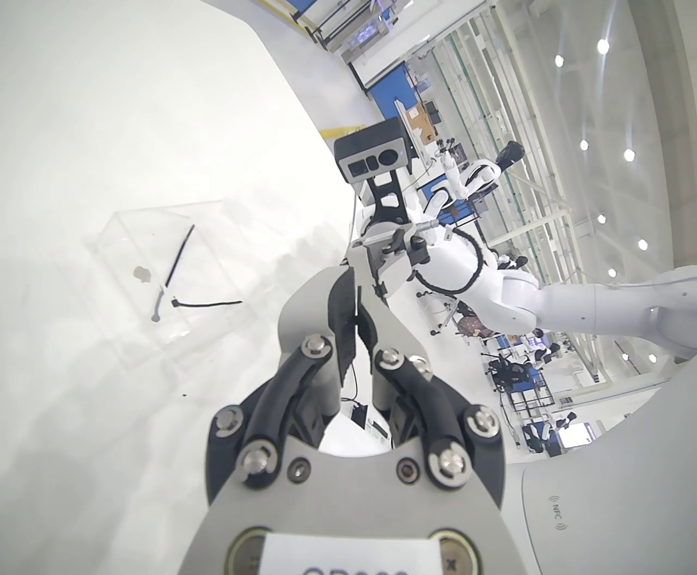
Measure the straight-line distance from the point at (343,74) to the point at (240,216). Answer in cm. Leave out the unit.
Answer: 557.0
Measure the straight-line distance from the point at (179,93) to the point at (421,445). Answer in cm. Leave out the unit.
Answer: 42.0
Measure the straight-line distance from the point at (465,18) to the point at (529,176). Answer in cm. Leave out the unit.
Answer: 319.0
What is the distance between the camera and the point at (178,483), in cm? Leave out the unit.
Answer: 16.5
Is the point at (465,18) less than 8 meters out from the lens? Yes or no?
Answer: yes
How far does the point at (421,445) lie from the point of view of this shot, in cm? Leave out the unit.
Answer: 6.5
